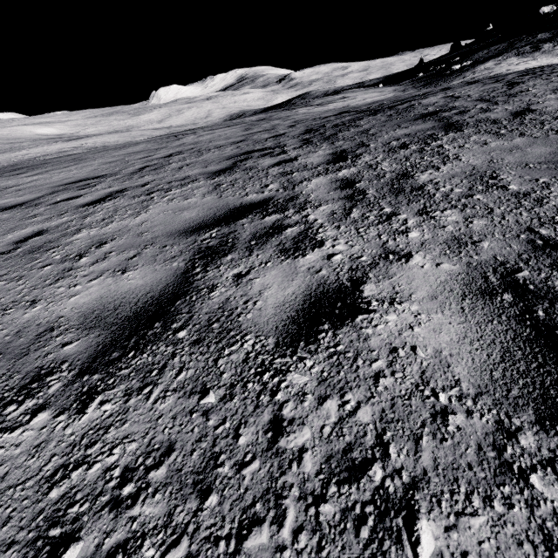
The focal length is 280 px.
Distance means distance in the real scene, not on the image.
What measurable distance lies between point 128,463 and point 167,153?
31.0 ft

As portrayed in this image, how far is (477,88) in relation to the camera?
28.4ft

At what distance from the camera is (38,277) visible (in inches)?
102

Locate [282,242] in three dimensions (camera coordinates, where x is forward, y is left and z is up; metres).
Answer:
(2.42, -0.03, 0.31)

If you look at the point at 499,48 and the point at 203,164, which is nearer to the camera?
the point at 203,164

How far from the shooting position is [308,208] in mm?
2965

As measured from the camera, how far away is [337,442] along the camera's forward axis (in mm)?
1036

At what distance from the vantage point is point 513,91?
6.86 metres

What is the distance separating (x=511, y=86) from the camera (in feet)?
25.1

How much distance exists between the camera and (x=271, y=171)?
457 cm

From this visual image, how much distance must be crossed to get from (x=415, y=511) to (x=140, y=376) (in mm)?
1288

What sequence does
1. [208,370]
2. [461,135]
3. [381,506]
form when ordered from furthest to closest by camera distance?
[461,135], [208,370], [381,506]

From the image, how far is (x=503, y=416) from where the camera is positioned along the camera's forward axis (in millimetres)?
1024

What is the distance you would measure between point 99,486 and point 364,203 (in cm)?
283

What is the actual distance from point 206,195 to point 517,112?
5.47 m

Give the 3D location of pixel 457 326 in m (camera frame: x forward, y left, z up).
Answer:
(1.39, -0.89, -0.24)

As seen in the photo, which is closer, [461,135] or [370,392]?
[370,392]

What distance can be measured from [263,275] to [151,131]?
89.1 metres

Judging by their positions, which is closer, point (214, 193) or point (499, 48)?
point (214, 193)

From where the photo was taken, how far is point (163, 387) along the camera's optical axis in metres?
1.36

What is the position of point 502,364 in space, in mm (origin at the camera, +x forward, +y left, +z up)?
(1192, -956, -363)

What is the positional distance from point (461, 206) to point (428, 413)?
207cm

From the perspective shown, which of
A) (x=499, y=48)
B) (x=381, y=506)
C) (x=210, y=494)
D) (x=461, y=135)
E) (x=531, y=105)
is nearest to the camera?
(x=381, y=506)
